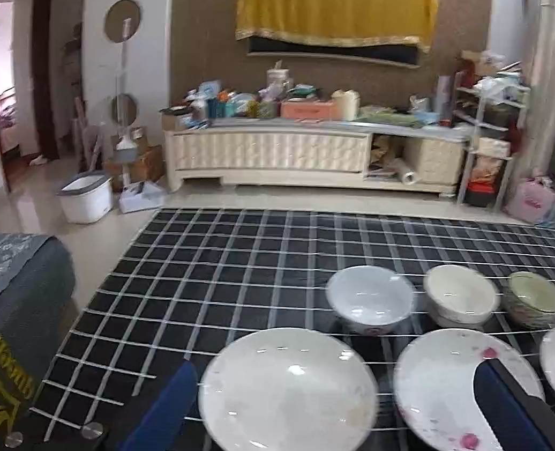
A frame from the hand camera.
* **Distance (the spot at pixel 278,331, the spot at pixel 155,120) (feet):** 6.5
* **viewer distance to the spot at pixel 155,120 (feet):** 6.4
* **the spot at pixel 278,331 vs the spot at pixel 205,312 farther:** spot at pixel 205,312
